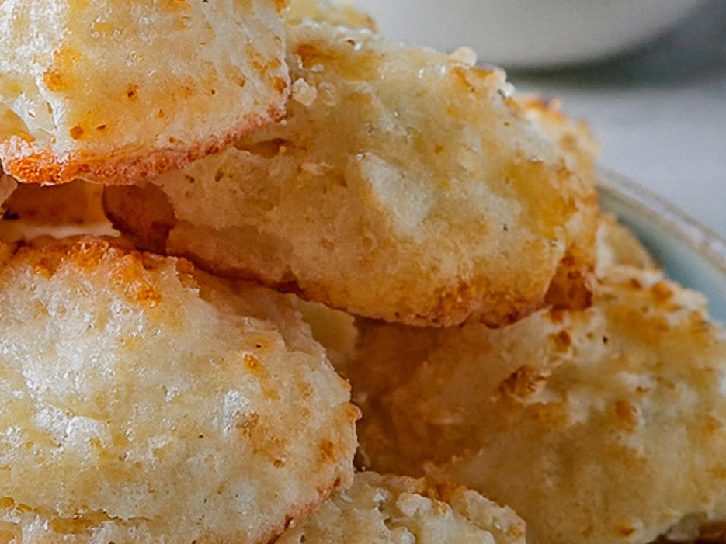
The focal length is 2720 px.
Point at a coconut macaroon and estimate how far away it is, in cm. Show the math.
Location: (383, 188)
Edge pixels: (112, 188), (595, 211)
Size in pixels = sqrt((595 - 112)^2 + (211 - 188)^2) = 484 px
Actual size ≈ 4.7 cm
Depth = focal length * actual size / size in pixels = 2720 * 4.7 / 484 = 26.4 cm
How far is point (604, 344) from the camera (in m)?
0.280
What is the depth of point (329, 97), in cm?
26.5
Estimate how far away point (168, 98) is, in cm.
24.2
